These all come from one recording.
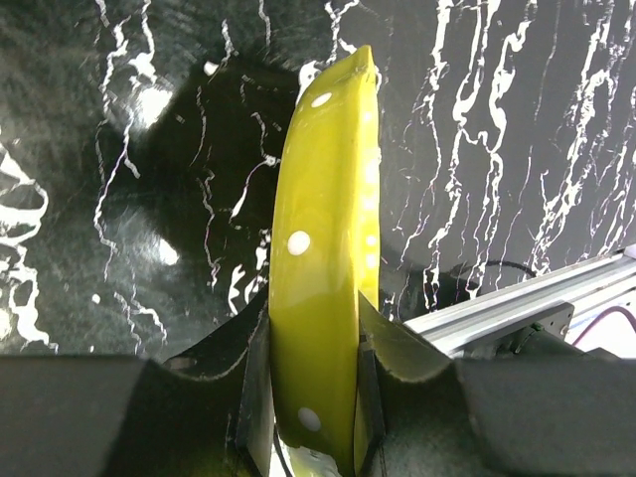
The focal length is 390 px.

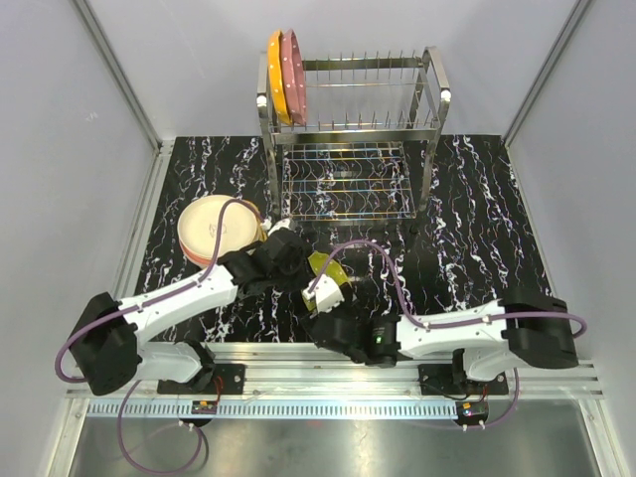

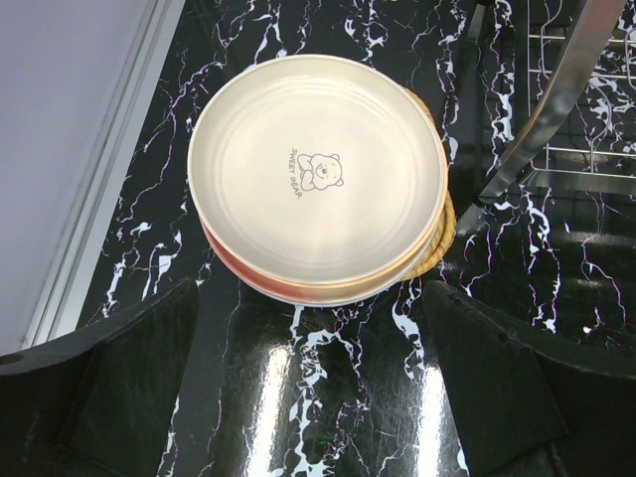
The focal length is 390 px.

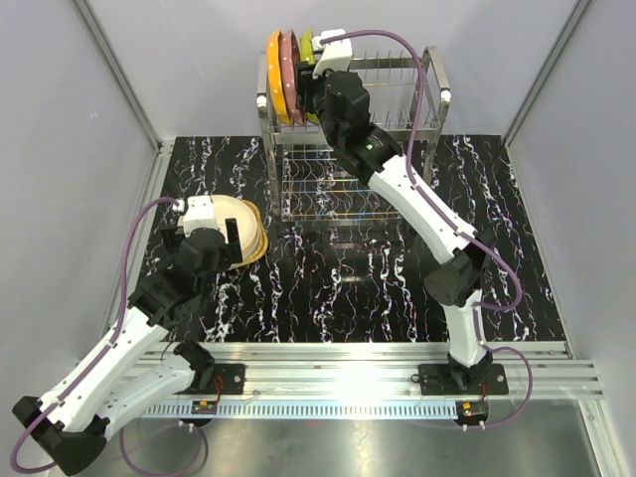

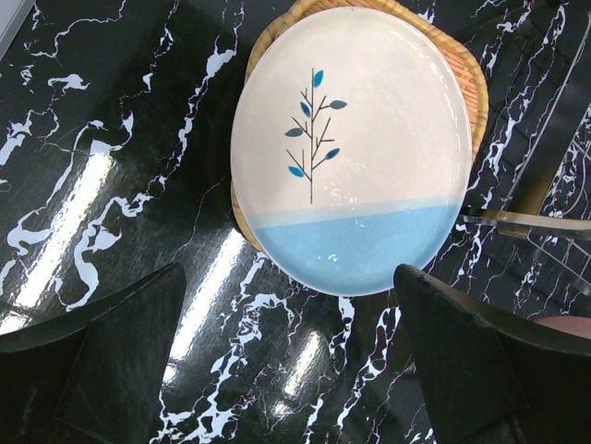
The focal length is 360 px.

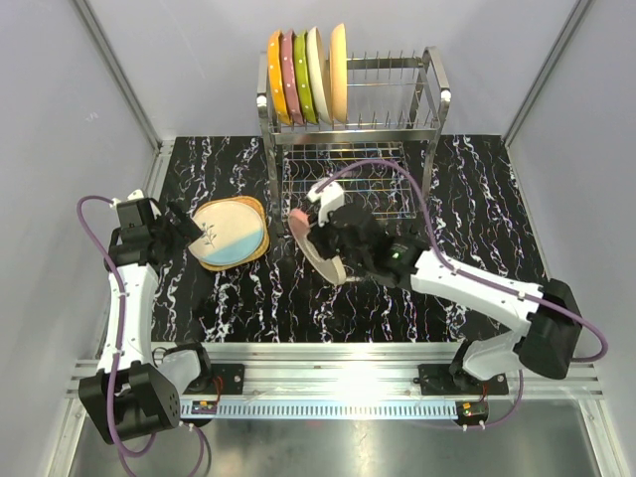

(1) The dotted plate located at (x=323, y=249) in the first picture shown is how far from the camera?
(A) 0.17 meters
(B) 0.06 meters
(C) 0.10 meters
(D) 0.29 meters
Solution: C
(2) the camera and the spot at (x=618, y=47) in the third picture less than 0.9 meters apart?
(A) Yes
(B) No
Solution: A
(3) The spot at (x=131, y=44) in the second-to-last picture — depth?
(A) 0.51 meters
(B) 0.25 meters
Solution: B
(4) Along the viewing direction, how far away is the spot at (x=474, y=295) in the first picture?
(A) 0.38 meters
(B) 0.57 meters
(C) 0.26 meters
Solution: A
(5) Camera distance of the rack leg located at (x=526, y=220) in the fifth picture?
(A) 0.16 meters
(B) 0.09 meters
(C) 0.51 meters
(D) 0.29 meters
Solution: D
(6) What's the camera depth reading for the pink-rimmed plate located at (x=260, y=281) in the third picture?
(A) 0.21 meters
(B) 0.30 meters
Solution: B
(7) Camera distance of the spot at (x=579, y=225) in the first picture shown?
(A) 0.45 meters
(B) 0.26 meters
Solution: A
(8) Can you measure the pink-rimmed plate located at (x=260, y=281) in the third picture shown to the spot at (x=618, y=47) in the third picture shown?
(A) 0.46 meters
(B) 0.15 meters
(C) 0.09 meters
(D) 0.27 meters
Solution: A
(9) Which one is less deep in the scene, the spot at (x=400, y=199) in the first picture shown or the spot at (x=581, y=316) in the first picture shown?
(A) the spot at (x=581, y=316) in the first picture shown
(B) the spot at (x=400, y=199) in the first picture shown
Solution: B
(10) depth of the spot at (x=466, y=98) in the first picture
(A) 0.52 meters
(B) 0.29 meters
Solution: B
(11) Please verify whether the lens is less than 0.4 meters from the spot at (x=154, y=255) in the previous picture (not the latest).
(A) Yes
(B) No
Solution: A
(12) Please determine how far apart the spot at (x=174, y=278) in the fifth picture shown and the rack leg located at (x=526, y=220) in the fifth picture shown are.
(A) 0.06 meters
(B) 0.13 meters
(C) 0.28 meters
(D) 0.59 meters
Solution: C
